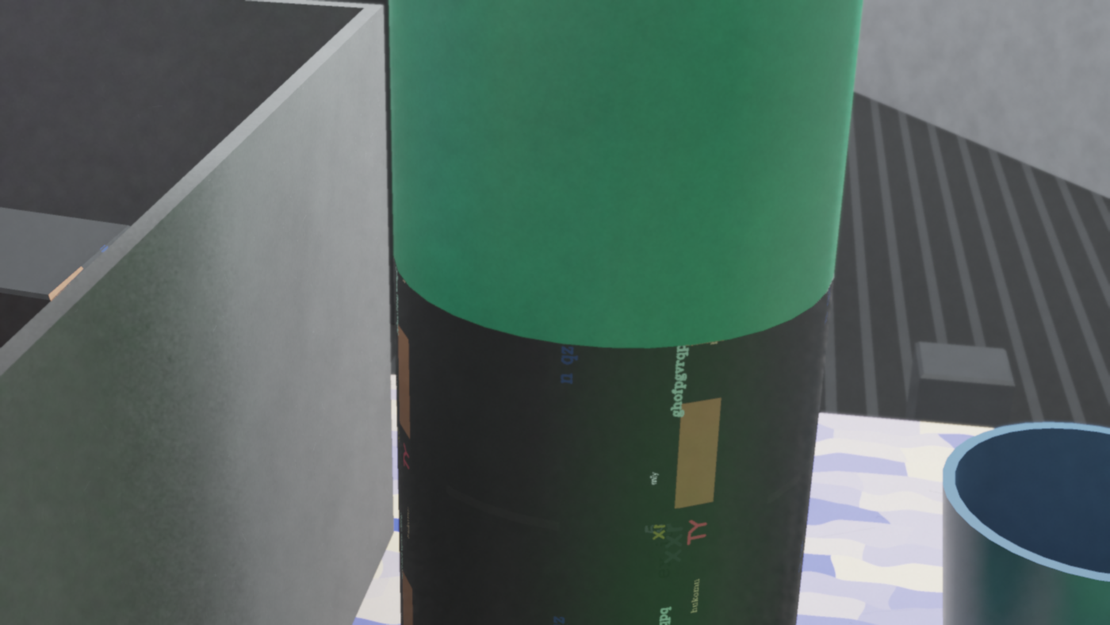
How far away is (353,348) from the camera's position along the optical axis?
0.44 m

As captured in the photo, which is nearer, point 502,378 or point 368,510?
point 502,378

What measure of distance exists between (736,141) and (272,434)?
0.492 feet

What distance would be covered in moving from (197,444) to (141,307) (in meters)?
0.04

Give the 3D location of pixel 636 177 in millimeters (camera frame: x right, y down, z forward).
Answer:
(14, -23, 268)

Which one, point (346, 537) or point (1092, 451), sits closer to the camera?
point (1092, 451)

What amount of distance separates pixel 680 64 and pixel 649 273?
0.04 meters

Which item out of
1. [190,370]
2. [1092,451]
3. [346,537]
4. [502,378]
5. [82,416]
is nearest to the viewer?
[82,416]

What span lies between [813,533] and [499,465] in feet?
0.79

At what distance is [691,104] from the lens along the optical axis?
0.26 metres

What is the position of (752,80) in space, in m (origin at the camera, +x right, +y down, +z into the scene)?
(0.033, -0.039, 0.266)

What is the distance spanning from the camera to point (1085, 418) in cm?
223.9

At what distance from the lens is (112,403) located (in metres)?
0.28

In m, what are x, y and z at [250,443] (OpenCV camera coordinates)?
(-0.068, 0.029, 0.355)

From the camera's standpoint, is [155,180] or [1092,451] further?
[155,180]

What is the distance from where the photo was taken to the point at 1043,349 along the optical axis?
7.997 ft

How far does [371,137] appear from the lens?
437 millimetres

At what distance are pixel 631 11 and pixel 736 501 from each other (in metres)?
0.10

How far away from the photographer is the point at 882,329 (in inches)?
97.94

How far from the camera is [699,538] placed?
0.30 m

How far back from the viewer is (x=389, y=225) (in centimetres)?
238.6

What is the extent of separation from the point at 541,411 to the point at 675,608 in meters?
0.05

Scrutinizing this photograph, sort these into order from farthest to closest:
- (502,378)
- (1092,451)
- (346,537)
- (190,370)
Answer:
(346,537)
(1092,451)
(190,370)
(502,378)
